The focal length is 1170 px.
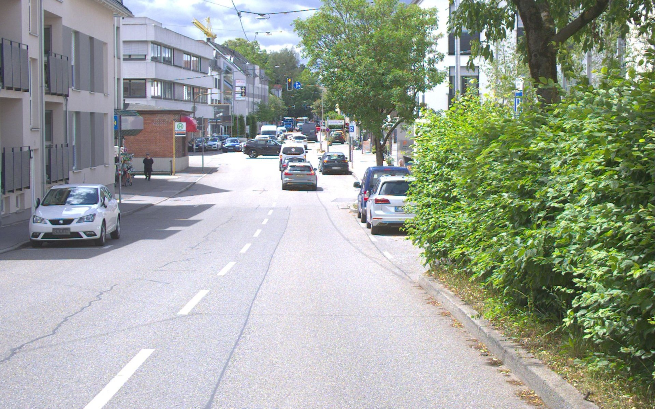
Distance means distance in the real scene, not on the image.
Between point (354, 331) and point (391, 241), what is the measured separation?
55.0 feet

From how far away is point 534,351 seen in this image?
940 centimetres

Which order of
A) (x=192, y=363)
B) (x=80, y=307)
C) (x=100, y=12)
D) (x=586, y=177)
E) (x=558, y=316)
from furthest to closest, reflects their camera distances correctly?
(x=100, y=12)
(x=80, y=307)
(x=558, y=316)
(x=192, y=363)
(x=586, y=177)

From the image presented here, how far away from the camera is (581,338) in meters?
8.58

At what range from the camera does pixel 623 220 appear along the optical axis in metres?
6.51

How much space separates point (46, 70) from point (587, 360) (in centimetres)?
3019

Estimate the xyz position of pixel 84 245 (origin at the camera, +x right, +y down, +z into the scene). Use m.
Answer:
(-5.40, 1.01, 26.16)

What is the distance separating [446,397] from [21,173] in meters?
25.9

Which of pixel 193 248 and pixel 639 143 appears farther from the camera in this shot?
pixel 193 248

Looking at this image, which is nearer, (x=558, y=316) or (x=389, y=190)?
(x=558, y=316)

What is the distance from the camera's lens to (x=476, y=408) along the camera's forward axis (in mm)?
7853

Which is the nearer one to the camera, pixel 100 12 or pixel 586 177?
pixel 586 177

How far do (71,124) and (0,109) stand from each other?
927cm

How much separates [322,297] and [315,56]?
31294 millimetres

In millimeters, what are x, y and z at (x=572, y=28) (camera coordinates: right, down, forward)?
(2601, -1801, 12300)

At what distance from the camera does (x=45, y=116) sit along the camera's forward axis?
1436 inches

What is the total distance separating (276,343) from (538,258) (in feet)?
9.79

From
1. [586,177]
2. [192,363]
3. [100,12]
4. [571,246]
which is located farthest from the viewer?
[100,12]

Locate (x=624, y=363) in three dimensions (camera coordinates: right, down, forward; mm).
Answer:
(2014, 1089, 7862)

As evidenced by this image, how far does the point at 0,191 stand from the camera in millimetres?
30903

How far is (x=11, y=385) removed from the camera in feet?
27.9

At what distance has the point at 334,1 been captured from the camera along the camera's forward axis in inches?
1711

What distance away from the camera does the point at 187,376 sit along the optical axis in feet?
29.3
